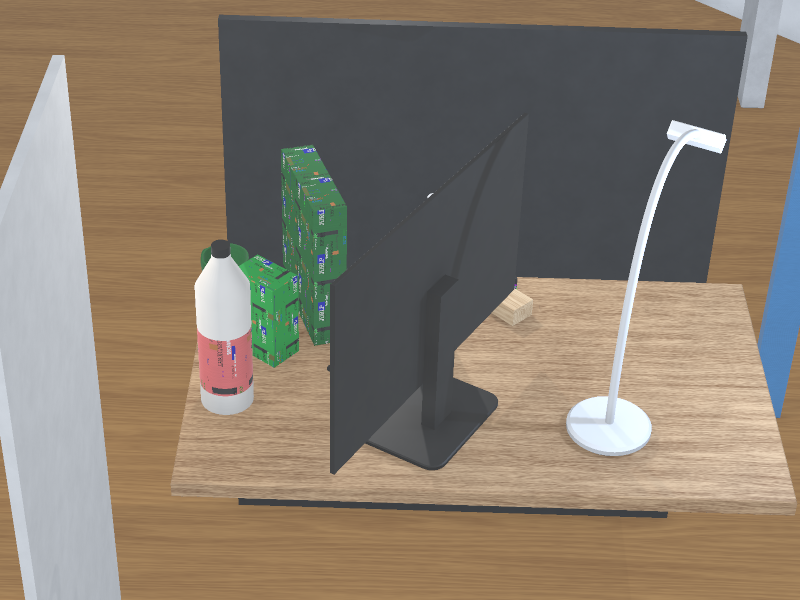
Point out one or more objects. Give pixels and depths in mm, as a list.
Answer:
- bottle [224,334]: 2657 mm

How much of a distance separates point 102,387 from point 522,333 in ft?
5.334

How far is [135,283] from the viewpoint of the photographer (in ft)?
15.131

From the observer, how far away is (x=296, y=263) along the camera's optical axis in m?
2.935

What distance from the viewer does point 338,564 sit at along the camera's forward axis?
376.6cm

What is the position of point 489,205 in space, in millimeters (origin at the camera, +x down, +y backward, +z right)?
(-152, -2678, 144)

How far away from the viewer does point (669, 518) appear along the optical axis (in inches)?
154.12

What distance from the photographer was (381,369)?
2.527 metres

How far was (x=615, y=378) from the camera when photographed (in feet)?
8.795

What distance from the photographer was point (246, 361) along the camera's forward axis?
8.903 ft

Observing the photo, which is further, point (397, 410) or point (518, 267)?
point (518, 267)

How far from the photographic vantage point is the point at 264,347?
2849mm

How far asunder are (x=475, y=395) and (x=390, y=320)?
14.09 inches

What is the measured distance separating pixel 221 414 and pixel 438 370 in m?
0.379

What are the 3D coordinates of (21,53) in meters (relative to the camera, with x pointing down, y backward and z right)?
(-0.838, -5.661, -1.286)

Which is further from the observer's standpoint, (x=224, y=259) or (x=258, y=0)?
(x=258, y=0)

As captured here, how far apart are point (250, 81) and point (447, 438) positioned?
0.920 metres

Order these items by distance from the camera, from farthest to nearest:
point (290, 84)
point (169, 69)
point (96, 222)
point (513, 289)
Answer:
1. point (169, 69)
2. point (96, 222)
3. point (290, 84)
4. point (513, 289)
